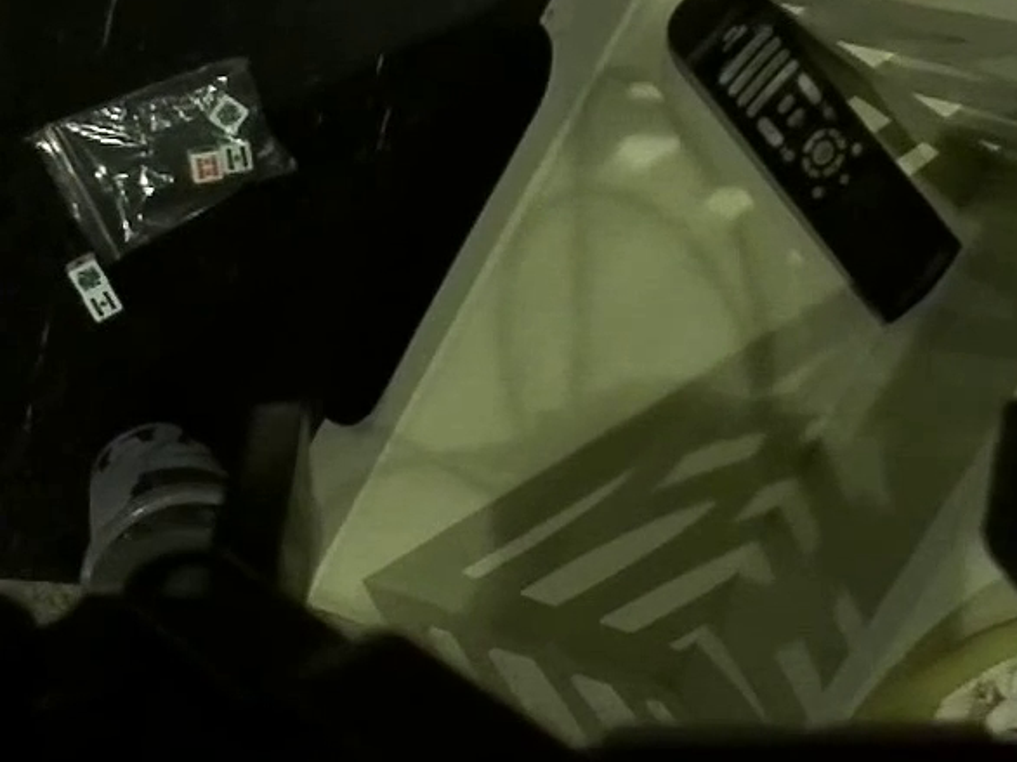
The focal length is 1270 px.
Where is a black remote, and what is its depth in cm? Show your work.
Location: (736, 35)
Endpoints: (768, 176), (852, 111)
Size in the image = sqrt((852 - 768)^2 + (176 - 111)^2) = 106 px
Real size: about 5.7 cm
Distance from the camera = focal length * real size / size in the image = 1270 * 5.7 / 106 = 68.3 cm
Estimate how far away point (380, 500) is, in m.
0.70
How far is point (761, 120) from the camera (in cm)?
67.3
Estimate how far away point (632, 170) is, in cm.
68.9
